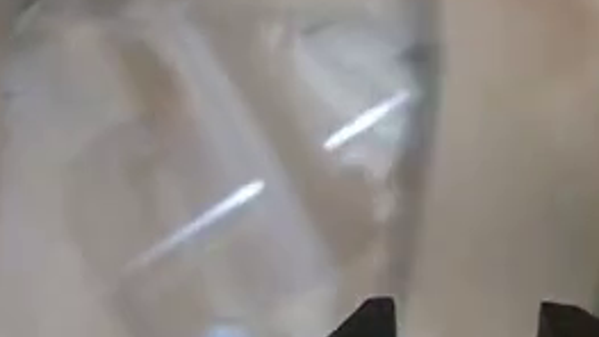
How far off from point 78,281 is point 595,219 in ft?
0.563

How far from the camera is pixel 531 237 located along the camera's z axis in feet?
0.721

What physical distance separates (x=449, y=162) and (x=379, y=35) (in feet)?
0.149

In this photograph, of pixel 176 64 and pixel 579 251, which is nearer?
pixel 579 251

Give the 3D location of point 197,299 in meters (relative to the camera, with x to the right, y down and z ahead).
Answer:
(-0.033, 0.043, 0.250)

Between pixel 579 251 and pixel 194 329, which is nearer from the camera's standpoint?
pixel 579 251

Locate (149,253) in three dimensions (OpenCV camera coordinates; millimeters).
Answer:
(-49, 29, 254)

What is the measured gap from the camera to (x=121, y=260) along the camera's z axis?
25.7cm

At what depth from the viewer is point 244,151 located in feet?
0.802

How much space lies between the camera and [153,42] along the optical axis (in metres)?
0.252

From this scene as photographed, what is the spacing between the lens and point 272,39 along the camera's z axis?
9.49 inches

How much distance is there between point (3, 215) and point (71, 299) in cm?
3.7

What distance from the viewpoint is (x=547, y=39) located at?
0.217 meters

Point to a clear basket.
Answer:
(94,171)

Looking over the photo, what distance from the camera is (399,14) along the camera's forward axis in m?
0.230

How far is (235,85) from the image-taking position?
0.245m

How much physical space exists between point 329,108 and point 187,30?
53mm
